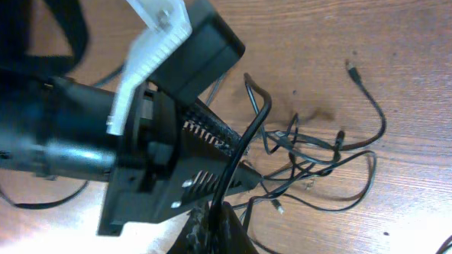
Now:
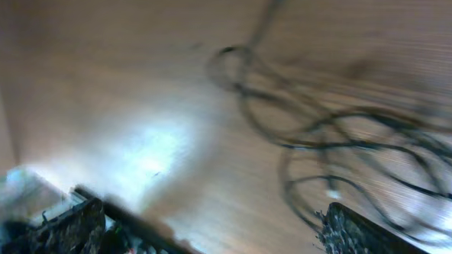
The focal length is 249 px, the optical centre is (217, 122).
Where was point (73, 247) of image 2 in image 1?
on the gripper
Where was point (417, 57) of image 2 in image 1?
[326, 105]
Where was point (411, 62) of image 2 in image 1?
[324, 109]
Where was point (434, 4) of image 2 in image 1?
[327, 71]
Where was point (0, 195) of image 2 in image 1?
out of view
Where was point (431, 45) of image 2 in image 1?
[332, 97]
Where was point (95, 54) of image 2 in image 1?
hidden
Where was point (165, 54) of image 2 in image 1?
hidden
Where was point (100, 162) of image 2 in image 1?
[75, 232]
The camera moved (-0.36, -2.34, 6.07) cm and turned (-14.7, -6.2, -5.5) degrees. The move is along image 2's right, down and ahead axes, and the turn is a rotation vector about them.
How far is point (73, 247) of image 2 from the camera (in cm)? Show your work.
In image 1: it moves with the camera, so can't triangulate
Depth ≈ 7.6 cm
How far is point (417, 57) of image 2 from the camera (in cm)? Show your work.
In image 1: (326, 105)
Lens distortion: small
Corrected for the turn = (326, 105) rotated by (14.7, 6.2, 5.5) degrees = (371, 49)
Disparity in x = 371 - 417 = -46 px
Pixels from centre = 371 - 217 = 154 px
Depth = (focal length * move right - pixels from centre * move ahead) / disparity = (249 * (-0.36) - 154 * 6.07) / (-46) = (-89.64 - 934.78) / (-46) = -1024.42 / (-46) = 22.3 cm
